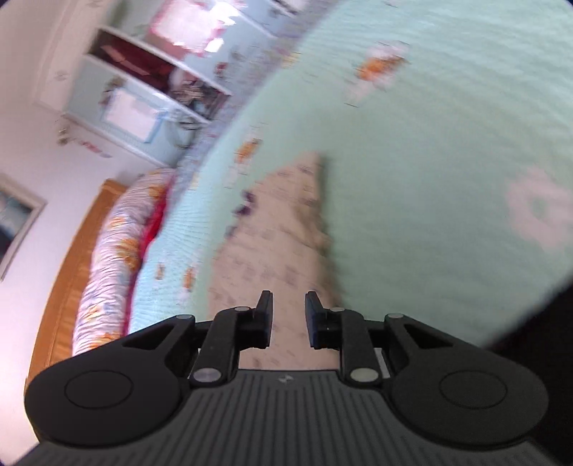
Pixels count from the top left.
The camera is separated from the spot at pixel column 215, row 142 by 106 cm.
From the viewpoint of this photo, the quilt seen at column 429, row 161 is 19 cm away.
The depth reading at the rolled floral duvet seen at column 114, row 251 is 110 cm.
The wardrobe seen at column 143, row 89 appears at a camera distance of 198 cm.
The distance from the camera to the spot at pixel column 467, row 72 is 18 cm.
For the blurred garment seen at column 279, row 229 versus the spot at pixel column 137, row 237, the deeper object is the spot at pixel column 137, row 237.
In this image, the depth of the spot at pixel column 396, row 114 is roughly 25 cm.
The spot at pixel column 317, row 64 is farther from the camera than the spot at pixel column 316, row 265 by 27 cm.
